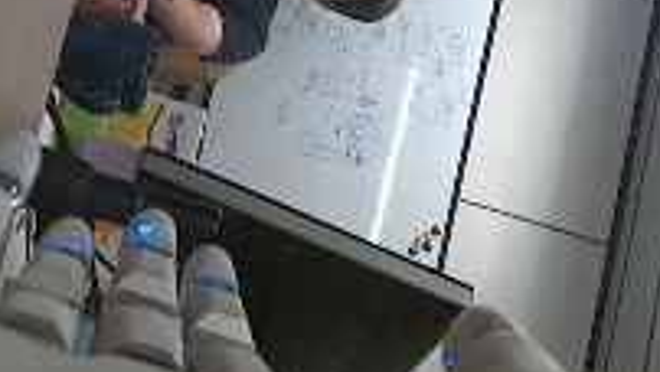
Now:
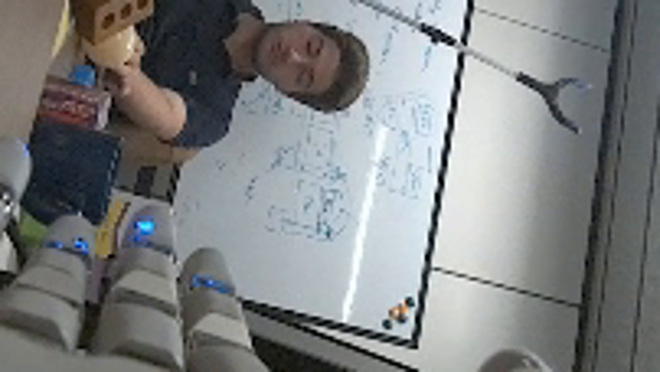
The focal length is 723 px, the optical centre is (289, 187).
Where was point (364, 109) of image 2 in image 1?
[399, 36]
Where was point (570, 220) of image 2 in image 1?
[602, 158]
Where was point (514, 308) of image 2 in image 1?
[541, 242]
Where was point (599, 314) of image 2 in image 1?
[627, 251]
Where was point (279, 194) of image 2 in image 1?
[310, 118]
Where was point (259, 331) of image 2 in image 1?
[288, 228]
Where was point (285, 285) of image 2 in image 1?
[314, 204]
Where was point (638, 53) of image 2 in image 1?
out of view
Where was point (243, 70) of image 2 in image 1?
out of view
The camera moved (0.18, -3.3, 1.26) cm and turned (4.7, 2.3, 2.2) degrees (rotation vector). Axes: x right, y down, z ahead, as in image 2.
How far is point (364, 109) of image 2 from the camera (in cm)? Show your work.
Match in image 1: (399, 36)
Lens distortion: small, but non-square pixels can throw off triangulation
Depth by eye ≈ 214.6 cm
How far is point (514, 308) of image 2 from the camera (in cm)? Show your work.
Match in image 1: (541, 242)
Lens distortion: small, but non-square pixels can throw off triangulation
Depth by eye ≈ 243.2 cm
